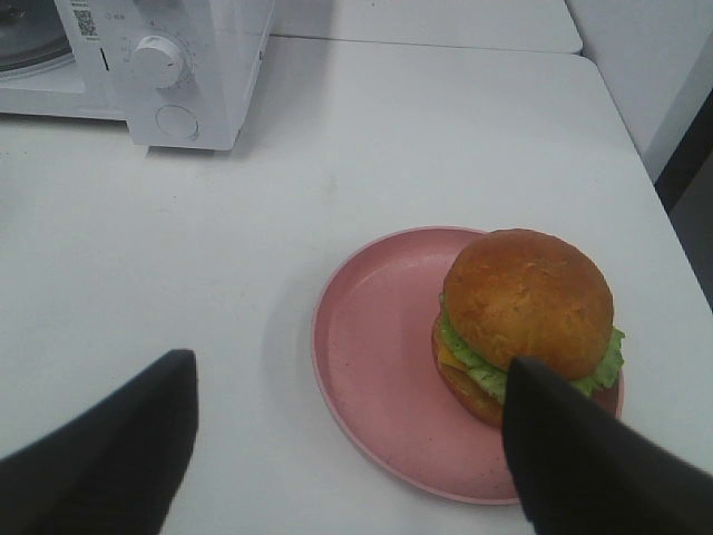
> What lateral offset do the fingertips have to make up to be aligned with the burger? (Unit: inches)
right: 3.9 in
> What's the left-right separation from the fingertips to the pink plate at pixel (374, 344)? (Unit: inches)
right: 0.7 in
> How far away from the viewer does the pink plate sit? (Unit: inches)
15.7 in
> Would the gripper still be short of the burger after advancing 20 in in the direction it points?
nope
